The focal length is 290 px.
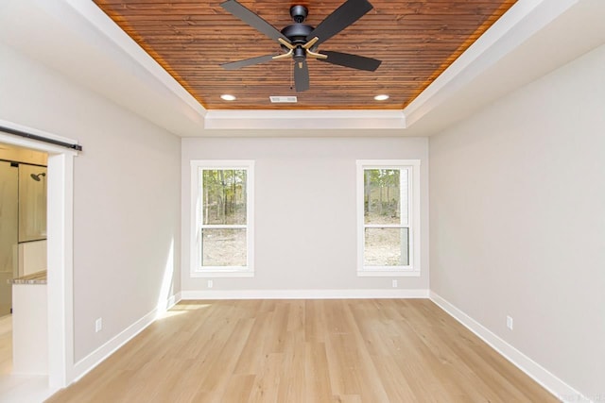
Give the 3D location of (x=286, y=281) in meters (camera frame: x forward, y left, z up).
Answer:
(4.71, 0.25, -1.30)

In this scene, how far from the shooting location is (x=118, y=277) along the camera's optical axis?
3148 millimetres

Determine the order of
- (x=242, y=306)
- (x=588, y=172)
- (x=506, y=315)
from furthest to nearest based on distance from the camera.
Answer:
(x=242, y=306) → (x=506, y=315) → (x=588, y=172)

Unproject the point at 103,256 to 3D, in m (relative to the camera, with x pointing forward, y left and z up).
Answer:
(2.93, 2.01, -0.55)

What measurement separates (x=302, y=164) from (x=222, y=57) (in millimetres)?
2320

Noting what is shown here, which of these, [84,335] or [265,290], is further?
[265,290]

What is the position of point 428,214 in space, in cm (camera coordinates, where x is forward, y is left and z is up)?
(473, -206, -22)

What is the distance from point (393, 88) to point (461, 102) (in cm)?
75

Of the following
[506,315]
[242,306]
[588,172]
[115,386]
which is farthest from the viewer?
[242,306]

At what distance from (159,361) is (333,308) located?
2334 millimetres

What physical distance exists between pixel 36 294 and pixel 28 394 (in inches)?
30.6

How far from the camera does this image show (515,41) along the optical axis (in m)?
2.00

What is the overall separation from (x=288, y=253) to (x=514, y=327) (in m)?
3.00

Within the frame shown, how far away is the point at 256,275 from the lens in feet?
15.4

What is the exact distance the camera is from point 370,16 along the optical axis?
2.06 metres

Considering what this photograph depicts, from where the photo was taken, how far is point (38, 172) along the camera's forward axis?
4262 mm

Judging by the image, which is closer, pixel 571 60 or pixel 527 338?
pixel 571 60

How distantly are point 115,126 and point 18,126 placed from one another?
44.0 inches

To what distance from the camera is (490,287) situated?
3.20 m

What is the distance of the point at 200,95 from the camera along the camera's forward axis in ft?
11.8

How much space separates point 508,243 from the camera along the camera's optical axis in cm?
293

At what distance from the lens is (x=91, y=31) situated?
6.30ft

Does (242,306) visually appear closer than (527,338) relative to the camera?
No
